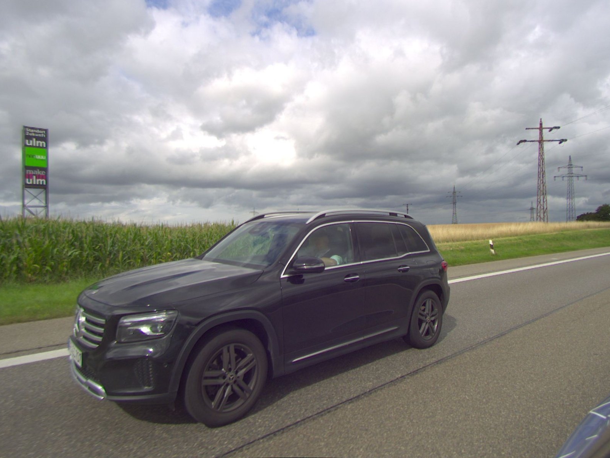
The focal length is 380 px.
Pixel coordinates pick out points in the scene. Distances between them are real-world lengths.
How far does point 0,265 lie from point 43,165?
77500 millimetres

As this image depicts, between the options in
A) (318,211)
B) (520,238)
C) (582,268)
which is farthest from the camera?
(520,238)

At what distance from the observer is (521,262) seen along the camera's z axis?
640 inches

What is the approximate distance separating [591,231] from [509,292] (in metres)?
43.0

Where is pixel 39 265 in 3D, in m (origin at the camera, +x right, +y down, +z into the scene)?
(-7.09, 0.95, 9.98)

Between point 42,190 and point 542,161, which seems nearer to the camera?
point 542,161

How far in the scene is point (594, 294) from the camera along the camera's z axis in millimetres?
8537

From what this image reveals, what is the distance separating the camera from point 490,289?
29.7ft

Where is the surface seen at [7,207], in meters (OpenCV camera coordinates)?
(-8.09, -0.57, 10.12)

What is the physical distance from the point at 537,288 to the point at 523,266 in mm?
5730

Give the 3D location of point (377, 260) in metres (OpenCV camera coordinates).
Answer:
(0.78, 0.33, 4.10)

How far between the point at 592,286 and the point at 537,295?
2.53 metres

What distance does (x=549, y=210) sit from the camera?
172ft

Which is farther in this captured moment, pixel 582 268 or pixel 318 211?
pixel 582 268

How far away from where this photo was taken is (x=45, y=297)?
7.34m

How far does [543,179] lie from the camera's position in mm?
52711

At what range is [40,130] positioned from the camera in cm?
7273

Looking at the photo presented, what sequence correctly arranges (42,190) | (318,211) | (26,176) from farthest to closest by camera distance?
(42,190), (26,176), (318,211)

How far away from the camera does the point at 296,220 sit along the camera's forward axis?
5124mm

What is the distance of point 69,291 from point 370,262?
294 inches

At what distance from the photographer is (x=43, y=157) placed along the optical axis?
7308cm

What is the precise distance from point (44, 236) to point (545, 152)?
59.6 m

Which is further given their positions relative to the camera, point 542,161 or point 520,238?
point 542,161
